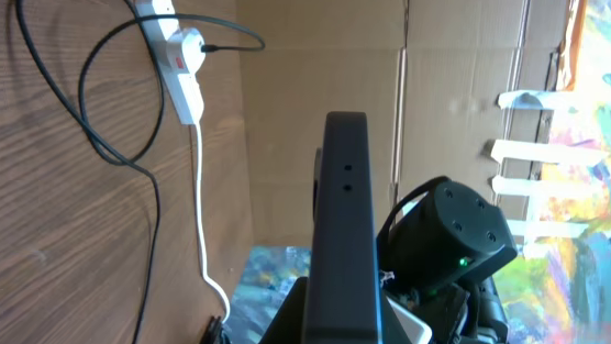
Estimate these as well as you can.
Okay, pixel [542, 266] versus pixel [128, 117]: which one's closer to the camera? pixel [128, 117]
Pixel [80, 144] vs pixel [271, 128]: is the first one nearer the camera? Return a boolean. true
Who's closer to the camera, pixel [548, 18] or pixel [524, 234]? pixel [548, 18]
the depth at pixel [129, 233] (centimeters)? 44.7
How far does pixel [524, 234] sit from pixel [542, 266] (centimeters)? 14.3
